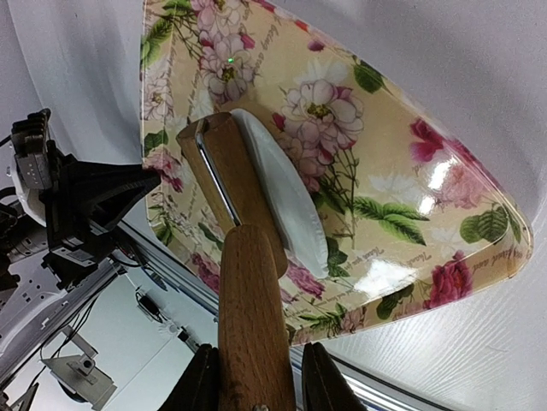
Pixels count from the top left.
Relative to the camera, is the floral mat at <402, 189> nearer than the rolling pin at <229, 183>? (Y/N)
Y
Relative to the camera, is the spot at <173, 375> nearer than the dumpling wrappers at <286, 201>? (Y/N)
N
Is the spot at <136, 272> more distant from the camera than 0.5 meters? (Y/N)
Y
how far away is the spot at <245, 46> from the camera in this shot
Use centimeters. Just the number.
11.3
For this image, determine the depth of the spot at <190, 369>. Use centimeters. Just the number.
6.9
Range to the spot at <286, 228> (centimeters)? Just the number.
15.3
